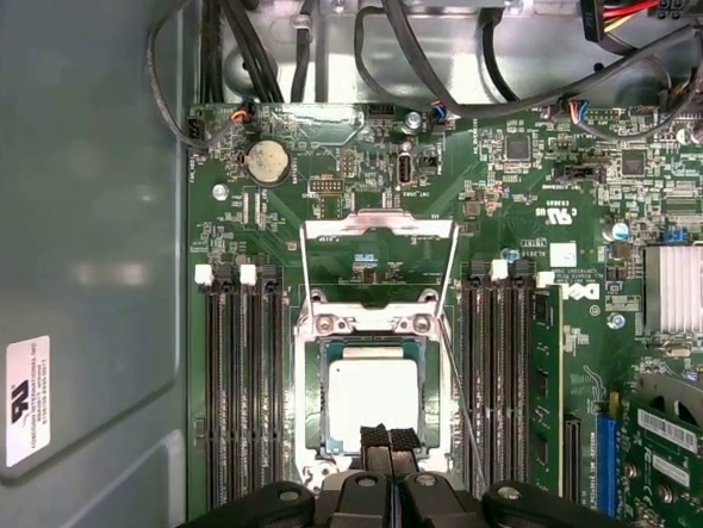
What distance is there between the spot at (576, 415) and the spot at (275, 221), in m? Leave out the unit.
0.177
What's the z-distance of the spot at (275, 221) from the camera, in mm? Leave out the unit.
231
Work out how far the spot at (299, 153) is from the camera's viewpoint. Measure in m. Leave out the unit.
0.232
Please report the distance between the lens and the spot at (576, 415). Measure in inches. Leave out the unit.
9.1
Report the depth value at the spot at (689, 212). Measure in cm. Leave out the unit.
23.0
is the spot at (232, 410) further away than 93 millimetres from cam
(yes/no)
Yes
